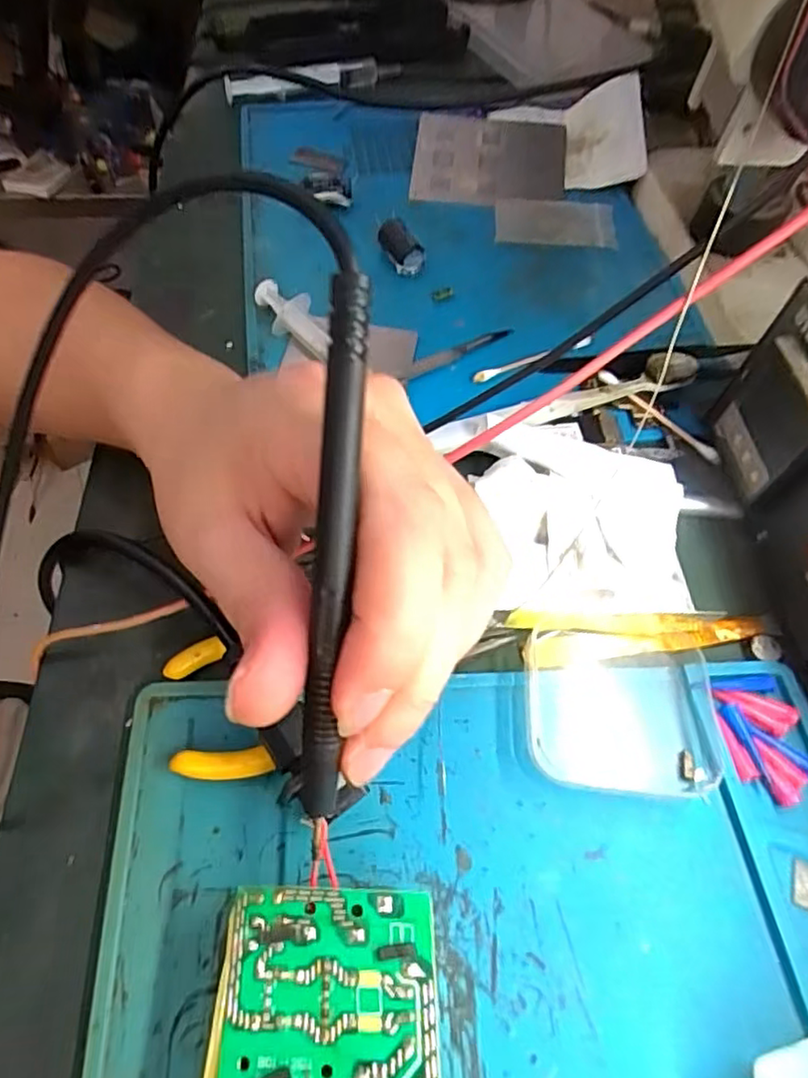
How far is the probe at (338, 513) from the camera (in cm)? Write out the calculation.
Edge pixels: (356, 271), (318, 819)
Physical span ≈ 10.8 cm
Apparent span = √((356 − 318)² + (819 − 271)²) = 549 px
Focal length ≈ 630 px
Distance from the camera = focal length × physical span ÷ apparent span = 630 × 10.8 ÷ 549 = 12.4 cm
